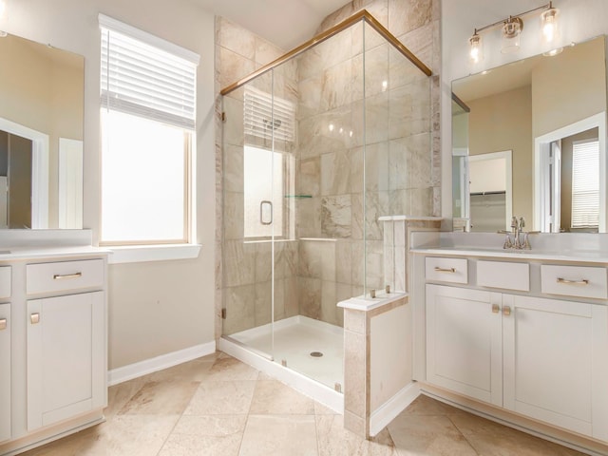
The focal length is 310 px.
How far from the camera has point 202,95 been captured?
2.53 meters

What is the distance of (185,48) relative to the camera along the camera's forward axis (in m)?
2.39

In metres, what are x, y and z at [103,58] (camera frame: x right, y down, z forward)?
(-1.30, -1.10, 2.02)

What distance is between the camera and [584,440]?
1419 mm

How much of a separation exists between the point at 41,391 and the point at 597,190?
2.92m

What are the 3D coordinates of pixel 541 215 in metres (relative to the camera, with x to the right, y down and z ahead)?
(1.40, -0.08, 1.83)

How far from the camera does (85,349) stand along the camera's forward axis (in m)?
1.53

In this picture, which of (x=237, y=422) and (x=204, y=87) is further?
(x=204, y=87)

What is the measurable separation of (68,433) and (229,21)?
121 inches

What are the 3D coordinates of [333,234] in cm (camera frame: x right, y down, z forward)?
(27, 6, 285)

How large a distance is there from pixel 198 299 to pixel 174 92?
5.30 feet

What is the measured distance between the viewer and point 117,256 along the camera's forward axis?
2053 mm

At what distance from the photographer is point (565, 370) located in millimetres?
1427

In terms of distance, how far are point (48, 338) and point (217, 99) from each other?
204cm

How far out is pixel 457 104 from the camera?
215 centimetres

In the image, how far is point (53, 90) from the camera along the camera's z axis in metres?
1.84

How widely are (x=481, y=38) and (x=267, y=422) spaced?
2.66m

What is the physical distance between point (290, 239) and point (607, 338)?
211 centimetres

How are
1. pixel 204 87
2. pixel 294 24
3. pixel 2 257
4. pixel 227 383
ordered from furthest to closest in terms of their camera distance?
1. pixel 294 24
2. pixel 204 87
3. pixel 227 383
4. pixel 2 257

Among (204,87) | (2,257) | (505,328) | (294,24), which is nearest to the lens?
(2,257)

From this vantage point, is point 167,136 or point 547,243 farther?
point 167,136

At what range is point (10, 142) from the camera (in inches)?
67.2

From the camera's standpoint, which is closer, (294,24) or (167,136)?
(167,136)
